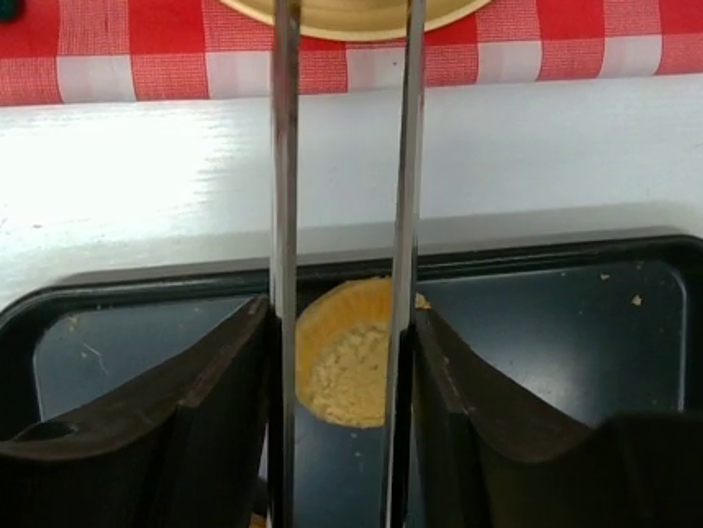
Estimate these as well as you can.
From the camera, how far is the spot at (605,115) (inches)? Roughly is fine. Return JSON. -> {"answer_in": 12}
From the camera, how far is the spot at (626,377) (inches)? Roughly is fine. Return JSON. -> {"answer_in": 13}
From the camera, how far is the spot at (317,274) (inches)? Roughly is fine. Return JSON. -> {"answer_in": 11}
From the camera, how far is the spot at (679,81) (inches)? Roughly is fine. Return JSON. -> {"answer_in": 12}
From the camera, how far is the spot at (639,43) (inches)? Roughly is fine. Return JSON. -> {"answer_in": 11}
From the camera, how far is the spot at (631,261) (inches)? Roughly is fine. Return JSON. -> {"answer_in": 12}
